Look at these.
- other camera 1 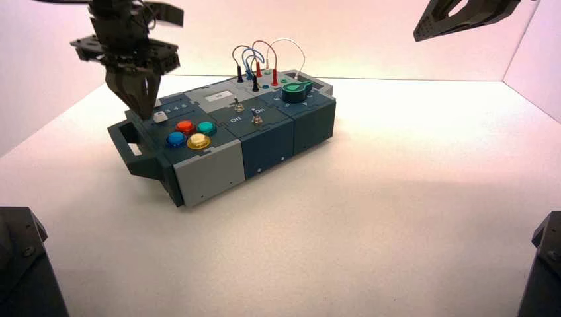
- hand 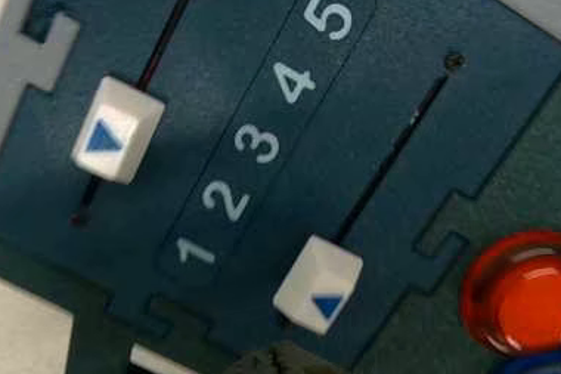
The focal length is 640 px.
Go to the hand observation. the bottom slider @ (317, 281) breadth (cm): 1.5
